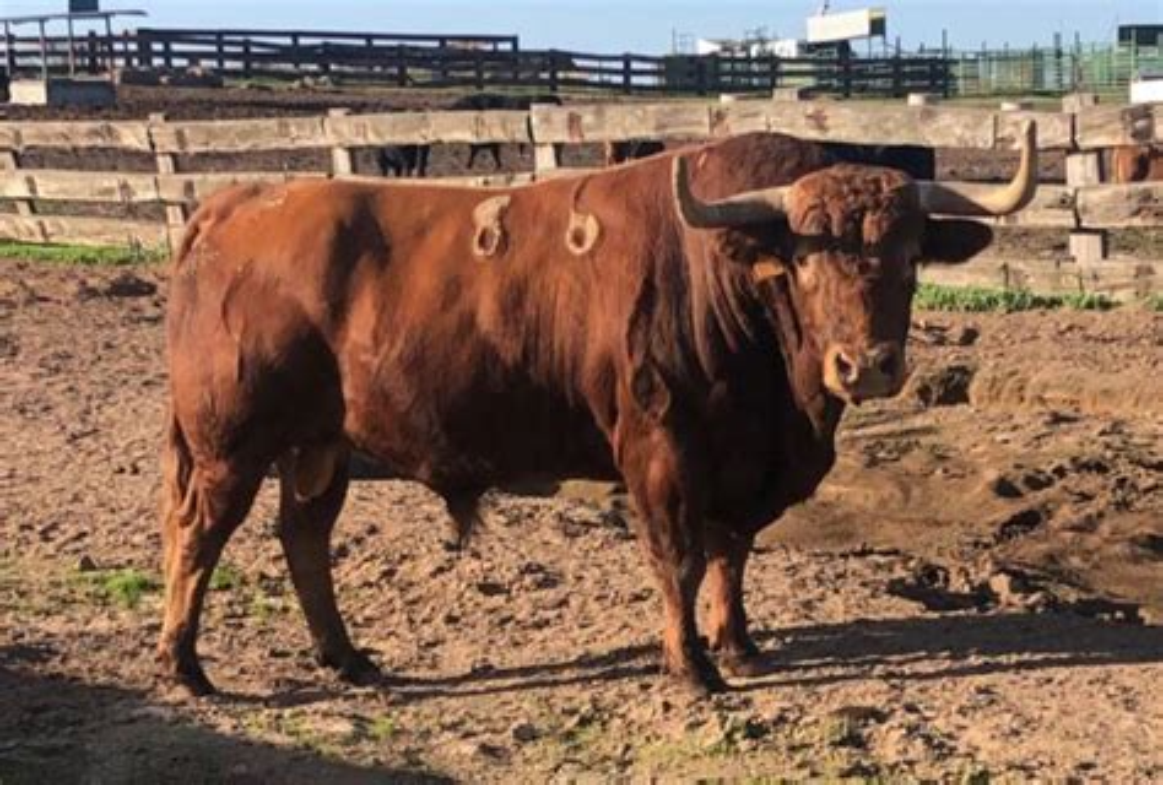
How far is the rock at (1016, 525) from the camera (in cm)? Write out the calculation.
Endpoints: (994, 534), (1043, 516)
True span ≈ 23.1 cm
Span in pixels = sqrt((1043 - 994)^2 + (534 - 516)^2) = 52 px
Focal length ≈ 1970 px
Depth = focal length * true span / span in pixels = 1970 * 23.1 / 52 = 875.1 cm
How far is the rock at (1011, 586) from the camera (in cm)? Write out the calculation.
Endpoints: (989, 587), (1028, 587)
True span ≈ 14.9 cm
Span in pixels = 1028 - 989 = 39 px
Depth = focal length * true span / span in pixels = 1970 * 14.9 / 39 = 752.6 cm
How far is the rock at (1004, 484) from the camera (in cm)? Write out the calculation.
Endpoints: (986, 473), (1021, 496)
True span ≈ 19.5 cm
Span in pixels = sqrt((1021 - 986)^2 + (496 - 473)^2) = 42 px
Depth = focal length * true span / span in pixels = 1970 * 19.5 / 42 = 914.6 cm
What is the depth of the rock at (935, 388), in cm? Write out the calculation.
Endpoints: (907, 389), (970, 384)
True span ≈ 35.8 cm
Span in pixels = sqrt((970 - 907)^2 + (389 - 384)^2) = 63 px
Depth = focal length * true span / span in pixels = 1970 * 35.8 / 63 = 1119.5 cm
